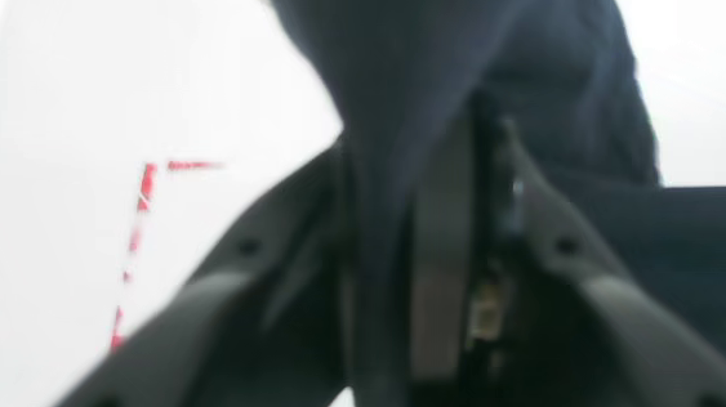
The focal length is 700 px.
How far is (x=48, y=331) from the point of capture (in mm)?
419

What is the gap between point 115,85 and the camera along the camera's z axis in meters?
0.50

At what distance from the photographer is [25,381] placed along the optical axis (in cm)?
40.8

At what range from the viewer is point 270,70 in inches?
18.48

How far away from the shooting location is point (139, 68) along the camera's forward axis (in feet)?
1.63

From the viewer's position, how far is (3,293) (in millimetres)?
439

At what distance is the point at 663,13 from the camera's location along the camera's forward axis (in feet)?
1.38

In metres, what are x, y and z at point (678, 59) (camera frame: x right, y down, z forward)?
(0.190, -0.086, 0.403)

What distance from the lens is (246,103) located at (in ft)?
1.51

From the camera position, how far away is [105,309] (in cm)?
41.7
